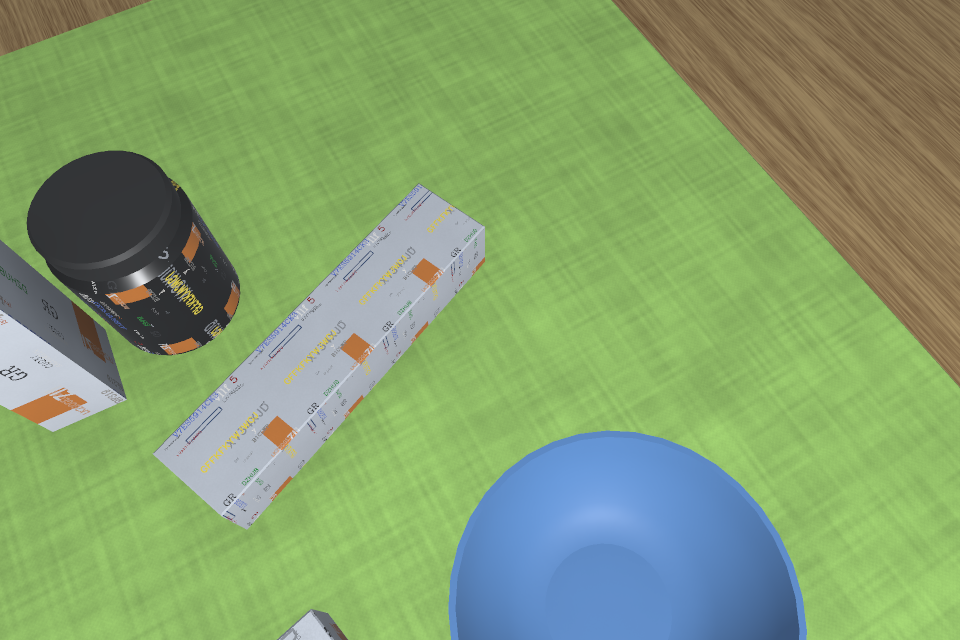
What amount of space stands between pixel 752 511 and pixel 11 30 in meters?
1.846

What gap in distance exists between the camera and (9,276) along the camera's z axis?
12.21 inches

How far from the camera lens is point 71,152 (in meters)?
0.461

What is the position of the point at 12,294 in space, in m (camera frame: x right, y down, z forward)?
(-0.200, -0.011, 0.305)

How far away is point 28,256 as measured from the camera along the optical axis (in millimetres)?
428

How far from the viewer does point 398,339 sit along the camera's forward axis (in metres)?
0.380

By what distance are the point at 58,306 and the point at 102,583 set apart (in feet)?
0.452

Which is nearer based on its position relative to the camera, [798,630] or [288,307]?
[798,630]

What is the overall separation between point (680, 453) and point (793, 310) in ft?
0.459

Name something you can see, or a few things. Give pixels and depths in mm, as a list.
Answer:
- jar (134,251): 315 mm

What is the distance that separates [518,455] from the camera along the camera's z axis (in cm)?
37.5

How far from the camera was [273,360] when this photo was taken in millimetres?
356

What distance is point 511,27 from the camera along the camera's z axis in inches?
19.92

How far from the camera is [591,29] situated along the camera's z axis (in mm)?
505

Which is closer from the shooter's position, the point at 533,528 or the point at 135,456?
the point at 533,528

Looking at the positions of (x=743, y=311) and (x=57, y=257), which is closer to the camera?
(x=57, y=257)

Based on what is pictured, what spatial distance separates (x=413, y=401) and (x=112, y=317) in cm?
15.7

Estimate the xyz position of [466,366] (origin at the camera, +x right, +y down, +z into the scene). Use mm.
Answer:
(-8, 26, 397)
